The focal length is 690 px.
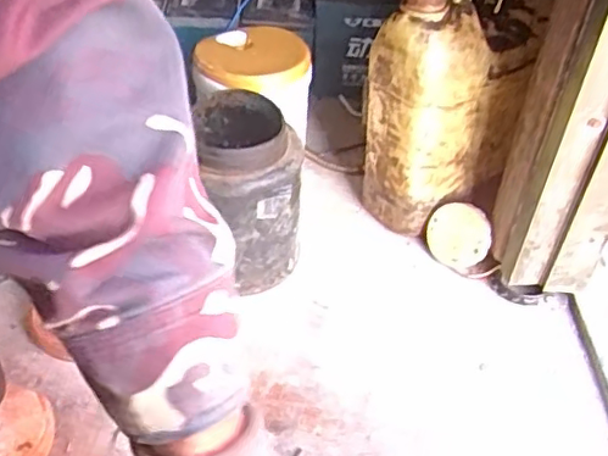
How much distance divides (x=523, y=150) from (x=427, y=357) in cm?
21.5

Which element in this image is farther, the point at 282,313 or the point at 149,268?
the point at 282,313

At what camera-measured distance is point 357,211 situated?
2.677ft

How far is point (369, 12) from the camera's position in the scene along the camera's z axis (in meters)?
0.90

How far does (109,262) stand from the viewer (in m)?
0.29

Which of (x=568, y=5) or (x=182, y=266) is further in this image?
(x=568, y=5)

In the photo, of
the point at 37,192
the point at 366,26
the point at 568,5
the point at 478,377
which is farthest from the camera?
the point at 366,26

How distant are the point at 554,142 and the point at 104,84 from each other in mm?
433

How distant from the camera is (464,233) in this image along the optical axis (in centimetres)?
72.8

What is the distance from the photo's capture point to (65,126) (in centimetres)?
28.7

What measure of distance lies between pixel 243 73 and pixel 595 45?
0.34 meters

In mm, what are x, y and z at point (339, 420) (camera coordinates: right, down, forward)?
(31, 168, 609)

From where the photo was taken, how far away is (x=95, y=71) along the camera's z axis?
0.29m

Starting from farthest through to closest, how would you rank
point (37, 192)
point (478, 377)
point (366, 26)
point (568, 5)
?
point (366, 26)
point (478, 377)
point (568, 5)
point (37, 192)

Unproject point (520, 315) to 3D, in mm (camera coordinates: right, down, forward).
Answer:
(218, 88, 699)

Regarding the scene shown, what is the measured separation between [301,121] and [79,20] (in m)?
0.52

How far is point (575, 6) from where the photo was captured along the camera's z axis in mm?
538

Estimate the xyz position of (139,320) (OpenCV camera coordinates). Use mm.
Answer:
(-70, 39, 292)

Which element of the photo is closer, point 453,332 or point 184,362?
point 184,362

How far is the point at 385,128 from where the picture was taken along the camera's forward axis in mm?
728

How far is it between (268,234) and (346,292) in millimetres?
112

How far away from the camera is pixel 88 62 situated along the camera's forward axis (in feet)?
0.96

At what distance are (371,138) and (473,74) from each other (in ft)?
0.45
